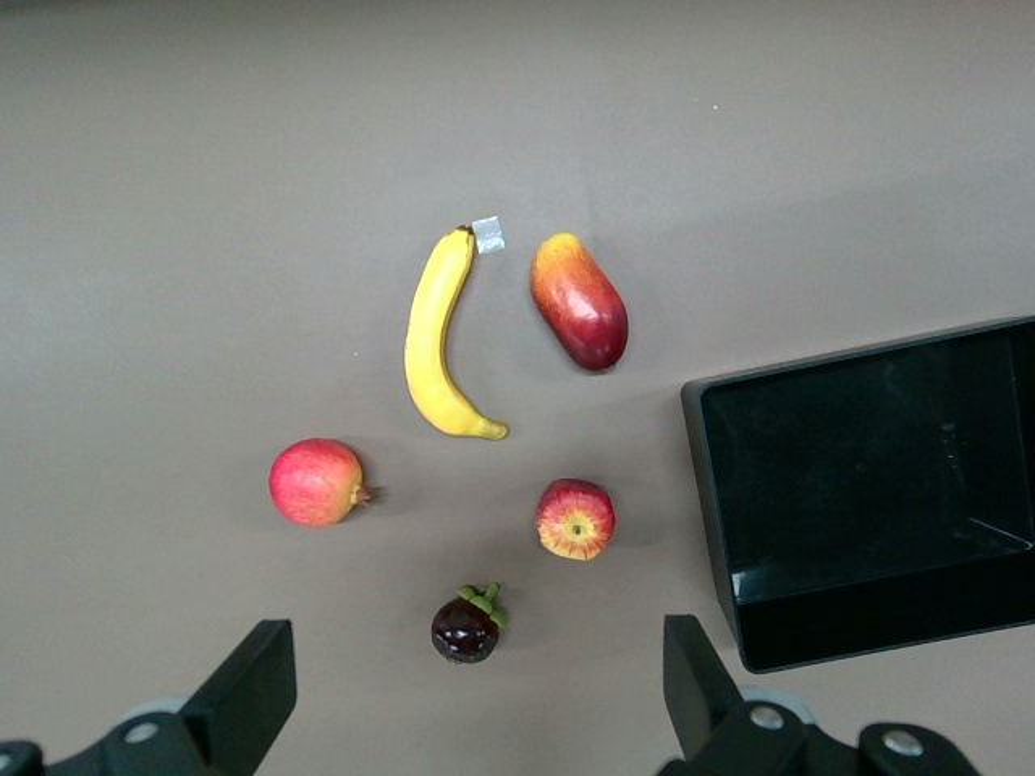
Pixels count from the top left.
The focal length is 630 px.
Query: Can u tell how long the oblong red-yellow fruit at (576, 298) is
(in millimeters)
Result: 116 millimeters
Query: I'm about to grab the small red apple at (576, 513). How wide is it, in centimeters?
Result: 6.4 centimeters
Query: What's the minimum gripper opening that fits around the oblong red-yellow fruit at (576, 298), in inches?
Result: 2.4 inches
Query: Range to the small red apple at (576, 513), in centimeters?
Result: 52.4 centimeters
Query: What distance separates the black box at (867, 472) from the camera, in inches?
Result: 22.7 inches
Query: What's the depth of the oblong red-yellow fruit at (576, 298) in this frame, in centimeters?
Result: 51.3 centimeters
